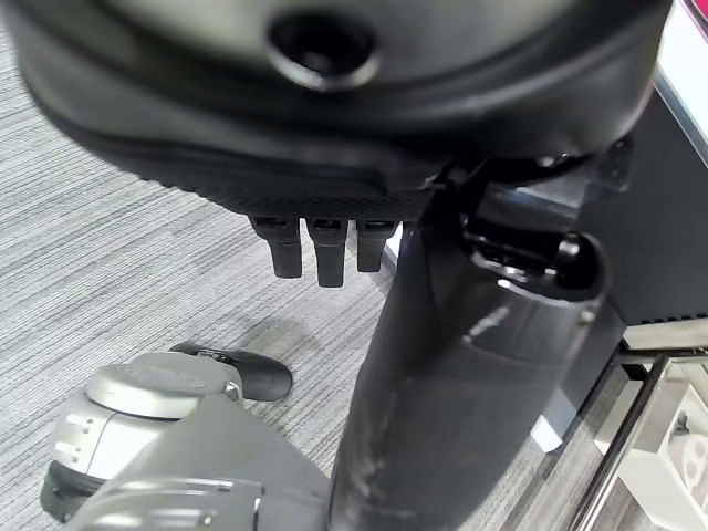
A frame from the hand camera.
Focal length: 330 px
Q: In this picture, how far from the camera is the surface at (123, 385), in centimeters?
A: Depth: 23.1 cm.
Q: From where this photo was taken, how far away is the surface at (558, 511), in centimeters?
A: The camera is 63.4 cm from the surface at (558, 511).
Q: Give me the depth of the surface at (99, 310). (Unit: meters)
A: The camera is 0.543 m from the surface at (99, 310).
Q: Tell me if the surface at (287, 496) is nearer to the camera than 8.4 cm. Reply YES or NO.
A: NO
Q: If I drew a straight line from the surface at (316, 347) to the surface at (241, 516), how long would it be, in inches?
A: About 20.6 in, straight-line.
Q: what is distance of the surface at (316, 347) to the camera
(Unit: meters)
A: The surface at (316, 347) sits about 0.641 m away.
